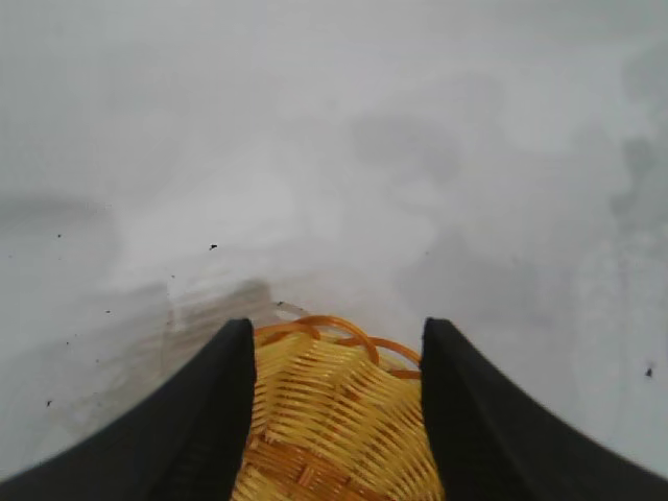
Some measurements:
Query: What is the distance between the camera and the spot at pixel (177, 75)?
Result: 243 mm.
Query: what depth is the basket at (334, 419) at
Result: 234 mm.
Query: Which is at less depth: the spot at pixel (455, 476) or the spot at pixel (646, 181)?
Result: The spot at pixel (455, 476).
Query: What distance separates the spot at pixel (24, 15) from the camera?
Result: 221 mm.
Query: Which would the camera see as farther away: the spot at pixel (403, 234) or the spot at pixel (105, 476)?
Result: The spot at pixel (403, 234).
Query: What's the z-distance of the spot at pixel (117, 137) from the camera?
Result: 230 mm.
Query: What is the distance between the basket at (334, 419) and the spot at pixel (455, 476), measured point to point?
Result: 136 mm.
